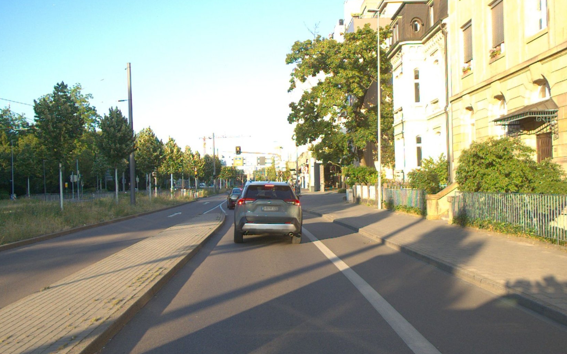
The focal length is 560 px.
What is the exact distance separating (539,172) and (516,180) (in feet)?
4.44

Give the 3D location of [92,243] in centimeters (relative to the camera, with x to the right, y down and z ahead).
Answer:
(-554, 185, 1609)

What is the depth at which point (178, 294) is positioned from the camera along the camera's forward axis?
313 inches

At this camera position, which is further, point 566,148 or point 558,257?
point 566,148

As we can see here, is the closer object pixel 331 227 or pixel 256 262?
pixel 256 262

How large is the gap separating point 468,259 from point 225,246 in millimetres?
6214

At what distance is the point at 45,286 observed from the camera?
9172 mm

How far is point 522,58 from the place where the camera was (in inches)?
848

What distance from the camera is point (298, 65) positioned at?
44559 millimetres

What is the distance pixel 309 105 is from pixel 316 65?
3148 millimetres

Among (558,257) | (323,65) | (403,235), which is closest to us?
(558,257)

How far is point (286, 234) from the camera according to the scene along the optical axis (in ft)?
46.4

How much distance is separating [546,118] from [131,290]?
16696mm

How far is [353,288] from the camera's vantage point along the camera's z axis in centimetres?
857

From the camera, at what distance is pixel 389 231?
58.6 ft

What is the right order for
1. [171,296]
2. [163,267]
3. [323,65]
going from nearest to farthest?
[171,296], [163,267], [323,65]

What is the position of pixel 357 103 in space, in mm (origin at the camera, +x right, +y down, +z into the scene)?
(6079, -5764, 45852)

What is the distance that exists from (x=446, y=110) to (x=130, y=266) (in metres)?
23.4

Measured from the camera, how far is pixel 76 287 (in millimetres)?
8184

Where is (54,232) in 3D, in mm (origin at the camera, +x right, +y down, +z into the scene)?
(-7602, 1757, 18405)

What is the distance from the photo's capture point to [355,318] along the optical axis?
21.9ft

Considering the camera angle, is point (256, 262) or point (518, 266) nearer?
point (518, 266)

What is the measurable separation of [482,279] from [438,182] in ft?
53.7
